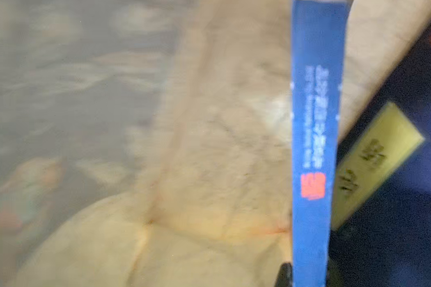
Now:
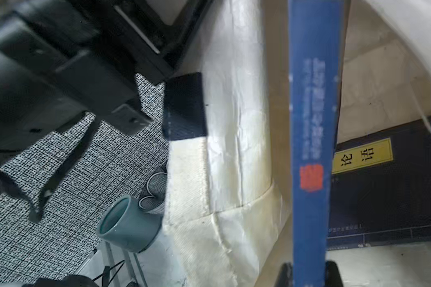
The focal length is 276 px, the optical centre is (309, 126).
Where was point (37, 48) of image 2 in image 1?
out of view
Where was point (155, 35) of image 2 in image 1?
out of view
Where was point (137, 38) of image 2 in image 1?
out of view
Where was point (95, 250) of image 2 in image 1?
out of view
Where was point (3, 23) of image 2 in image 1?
out of view
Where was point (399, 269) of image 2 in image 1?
out of view
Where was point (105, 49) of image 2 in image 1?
out of view
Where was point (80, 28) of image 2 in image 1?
out of view
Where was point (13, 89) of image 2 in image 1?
out of view
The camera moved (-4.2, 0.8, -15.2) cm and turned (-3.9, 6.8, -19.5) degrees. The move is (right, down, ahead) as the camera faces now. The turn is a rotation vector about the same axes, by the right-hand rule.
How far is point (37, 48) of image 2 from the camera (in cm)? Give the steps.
In image 1: out of view, so can't triangulate
Estimated depth ≈ 10.9 cm
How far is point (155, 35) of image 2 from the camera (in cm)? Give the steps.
In image 1: out of view, so can't triangulate
Estimated depth ≈ 14.9 cm
